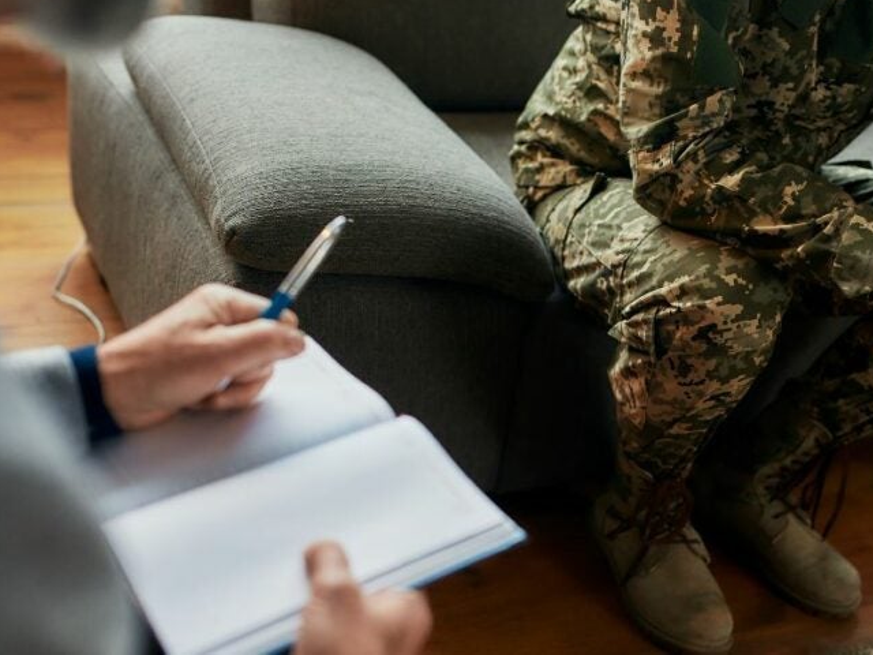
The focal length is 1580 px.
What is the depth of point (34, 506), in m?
0.895
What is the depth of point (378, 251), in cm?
167.9
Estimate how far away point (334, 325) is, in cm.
171.6
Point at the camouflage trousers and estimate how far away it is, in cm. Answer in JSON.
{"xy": [737, 329], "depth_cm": 167.7}
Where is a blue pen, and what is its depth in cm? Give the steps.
Position in the image: (304, 268)
Edge pixels: (269, 317), (343, 216)
Apparent span = sqrt((343 - 269)**2 + (317 - 216)**2) = 125 px
Physical span ~ 10.6 cm
Distance = focal length * physical span / apparent span = 1580 * 10.6 / 125 = 134.0 cm
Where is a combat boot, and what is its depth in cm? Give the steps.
Position in the image: (778, 530)
Edge pixels: (716, 461), (849, 616)
Apparent span = sqrt((849 - 716)**2 + (616 - 461)**2) = 204 px
Physical span ~ 25.0 cm
Distance = focal length * physical span / apparent span = 1580 * 25.0 / 204 = 193.6 cm
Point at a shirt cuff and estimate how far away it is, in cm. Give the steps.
Position in the image: (93, 395)
Edge pixels: (81, 347), (105, 440)
Apparent span = sqrt((105 - 81)**2 + (440 - 347)**2) = 96 px
Physical span ~ 7.8 cm
Distance = focal length * physical span / apparent span = 1580 * 7.8 / 96 = 128.4 cm
